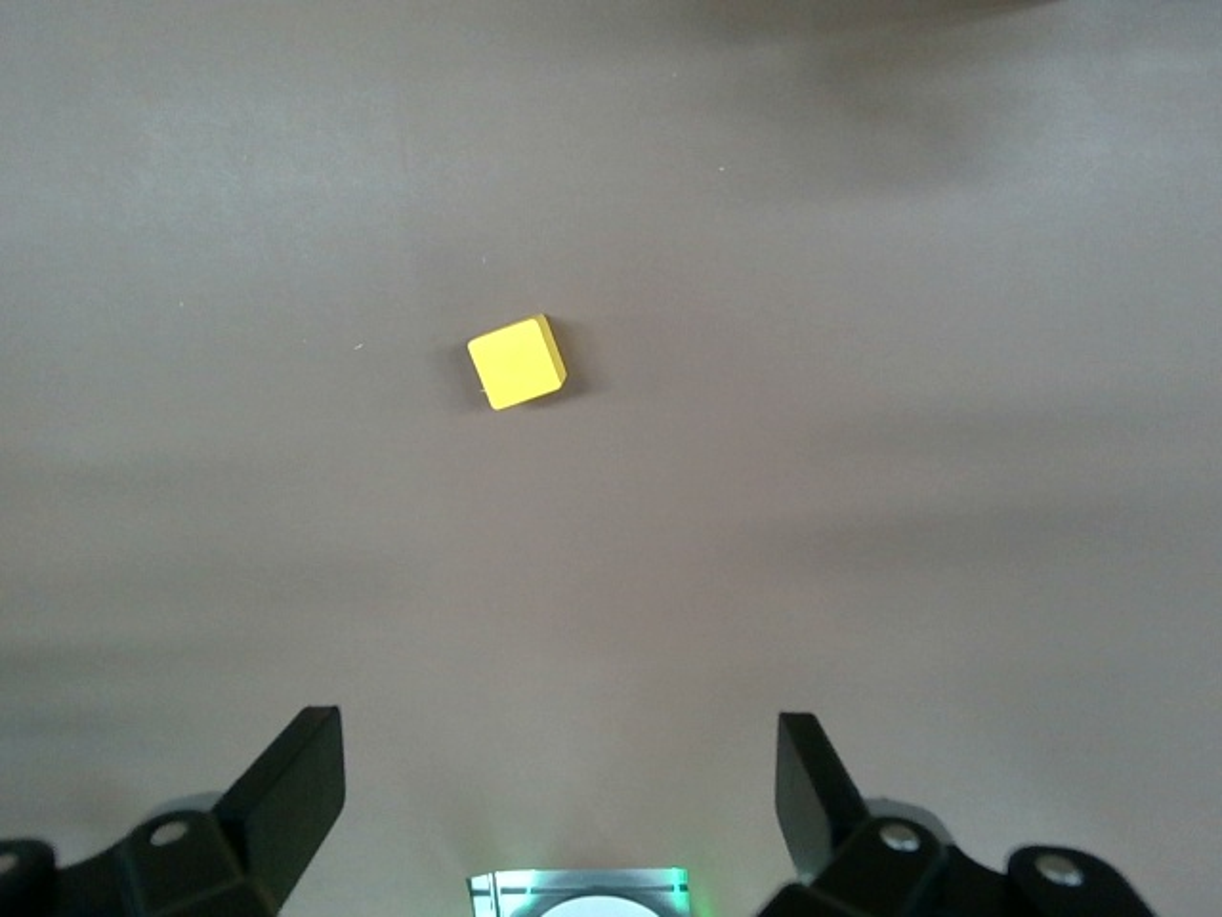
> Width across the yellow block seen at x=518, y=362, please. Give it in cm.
5.7cm
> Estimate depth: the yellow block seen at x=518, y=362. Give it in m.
0.490m
